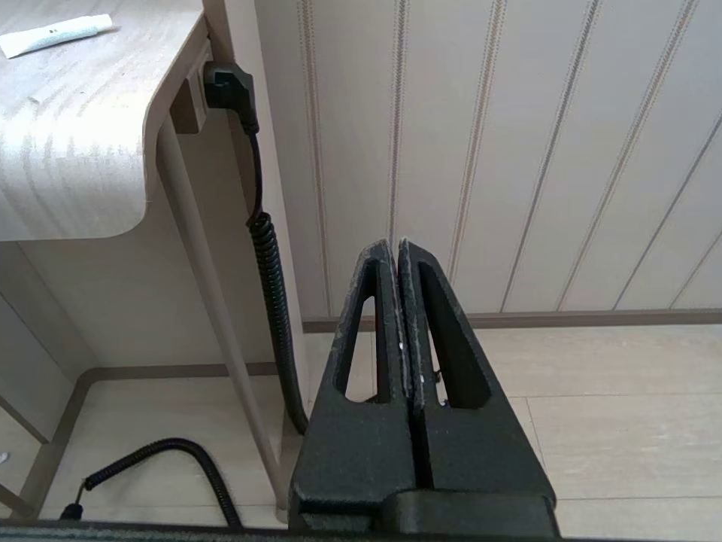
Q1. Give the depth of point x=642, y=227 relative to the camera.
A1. 37.1 in

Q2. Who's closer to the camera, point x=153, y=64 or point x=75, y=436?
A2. point x=153, y=64

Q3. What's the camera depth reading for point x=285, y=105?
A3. 28.7 in

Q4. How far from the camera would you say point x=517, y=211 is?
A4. 35.7 in

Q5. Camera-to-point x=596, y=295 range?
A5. 43.6 in

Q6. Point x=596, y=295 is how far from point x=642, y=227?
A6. 8.5 in

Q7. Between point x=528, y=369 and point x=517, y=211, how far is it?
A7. 15.4 in

